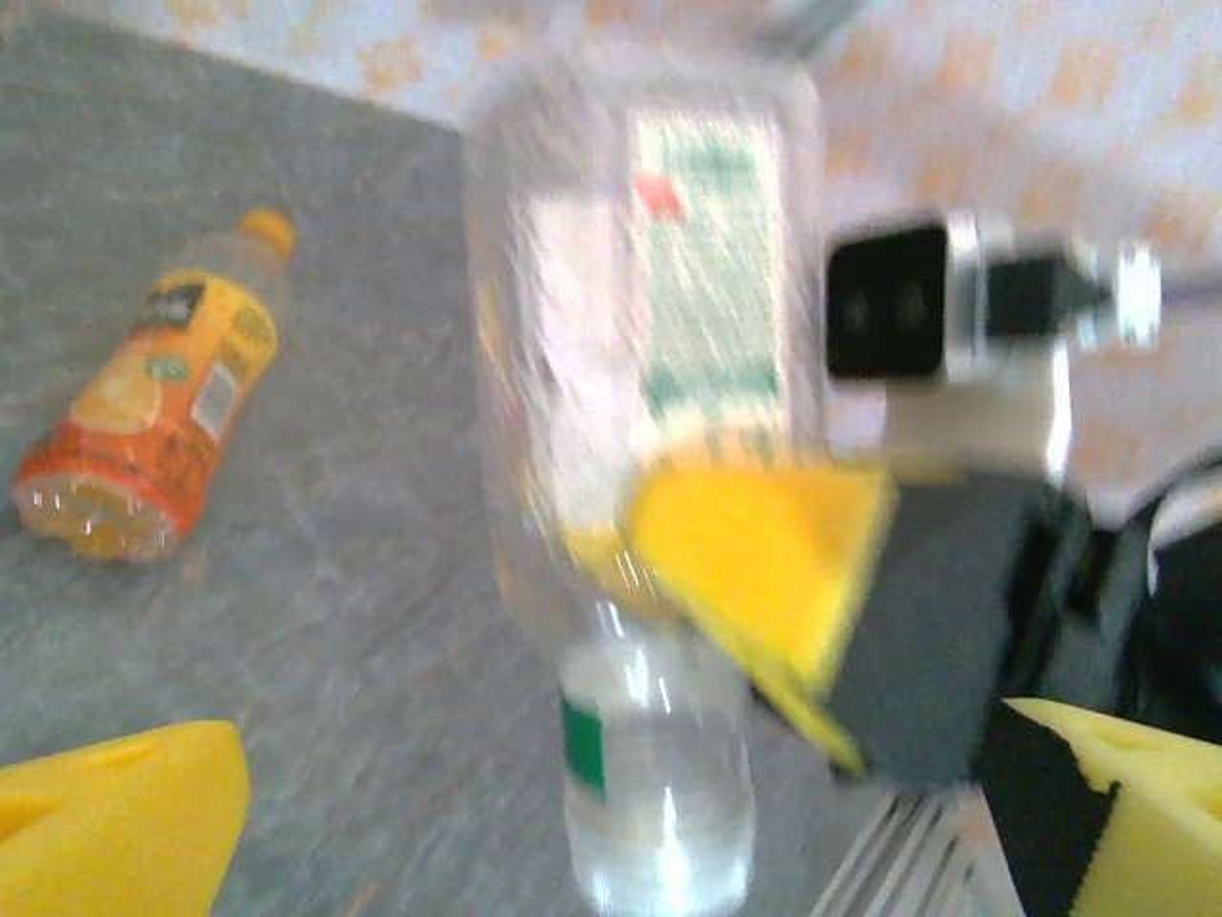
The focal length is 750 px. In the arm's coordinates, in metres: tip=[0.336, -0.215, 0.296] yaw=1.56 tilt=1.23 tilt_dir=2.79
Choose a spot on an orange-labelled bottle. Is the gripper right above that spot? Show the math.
Orange-labelled bottle: pixel (153, 430)
Where the gripper would land: below the image
Offset right in the image ≈ -0.044 m
Offset up in the image ≈ 0.162 m
Image right, in the arm's axes = (cos(yaw), sin(yaw)) = (cos(1.56), sin(1.56)) = (0.011, 1.000)
Image up, in the arm's axes = (-sin(yaw), cos(yaw)) = (-1.000, 0.011)
Move = offset right × image right + offset up × image up = -0.044 × (0.011, 1.000) + 0.162 × (-1.000, 0.011) = (-0.162, -0.042) m
Goal = tip + move = (0.336, -0.215) + (-0.162, -0.042) = (0.174, -0.257) m
Length of the move = √((-0.162)² + (-0.042)²) = 0.167 m
Lined up (within 0.02 m)? 0.167 ≥ 0.02, so no
